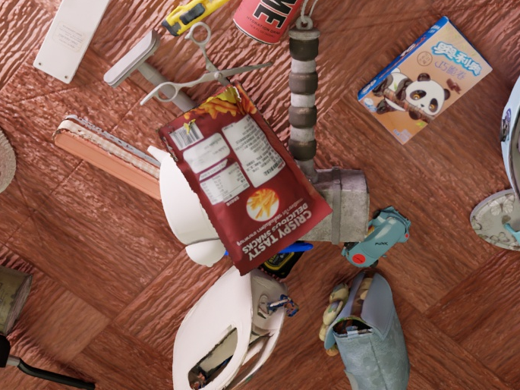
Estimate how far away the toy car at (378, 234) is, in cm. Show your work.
Edges: (353, 265), (403, 215)
Actual span ≈ 10.0 cm
Span in pixels = √((403 - 353)² + (265 - 215)²) = 71 px
Focal length ≈ 700 px
Depth = focal length · actual span / span in pixels = 700 · 10.0 / 71 = 98.6 cm
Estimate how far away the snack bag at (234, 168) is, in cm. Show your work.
Edges: (198, 107), (290, 245)
Actual span ≈ 19.9 cm
Span in pixels = √((290 - 198)² + (245 - 107)²) = 166 px
Depth = focal length · actual span / span in pixels = 700 · 19.9 / 166 = 83.9 cm
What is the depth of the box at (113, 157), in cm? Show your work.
Edges: (57, 126), (158, 180)
Actual span ≈ 15.4 cm
Span in pixels = √((158 - 57)² + (180 - 126)²) = 115 px
Depth = focal length · actual span / span in pixels = 700 · 15.4 / 115 = 93.7 cm
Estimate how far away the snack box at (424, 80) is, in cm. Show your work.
Edges: (378, 121), (468, 42)
Actual span ≈ 15.3 cm
Span in pixels = √((468 - 378)² + (121 - 42)²) = 120 px
Depth = focal length · actual span / span in pixels = 700 · 15.3 / 120 = 89.2 cm
